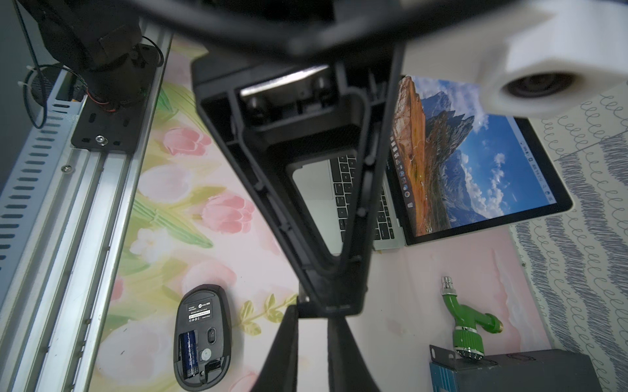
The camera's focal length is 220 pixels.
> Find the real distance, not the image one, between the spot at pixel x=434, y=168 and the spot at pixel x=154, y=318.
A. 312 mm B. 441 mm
B.
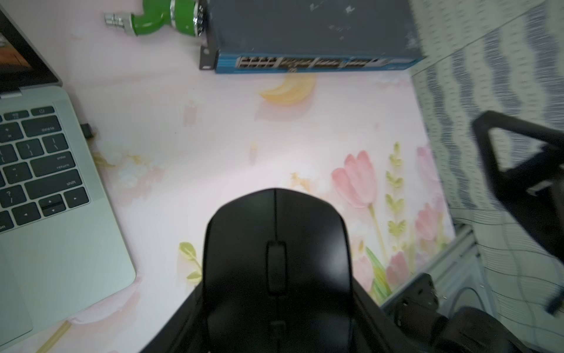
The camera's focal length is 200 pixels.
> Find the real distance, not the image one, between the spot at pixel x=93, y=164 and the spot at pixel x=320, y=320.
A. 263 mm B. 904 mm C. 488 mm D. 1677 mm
A.
